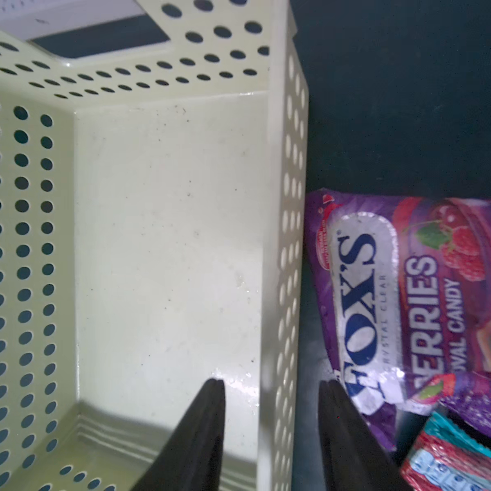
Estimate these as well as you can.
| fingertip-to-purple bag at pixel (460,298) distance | 85 mm |
